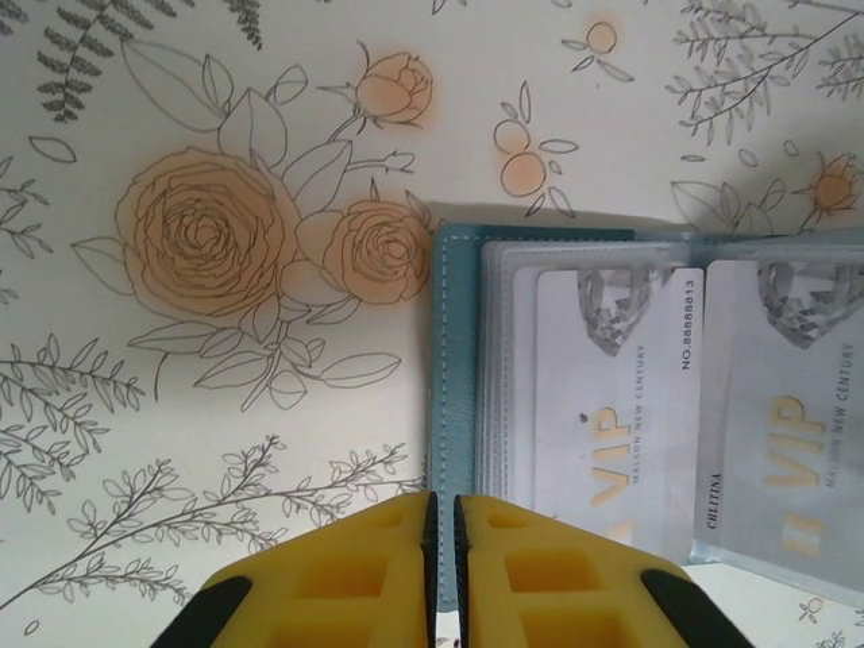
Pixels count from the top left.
(1) Measure the width of the pale orange rose @ (x=208, y=222) from the image. Report lengths in inches.
Solution: 1.6
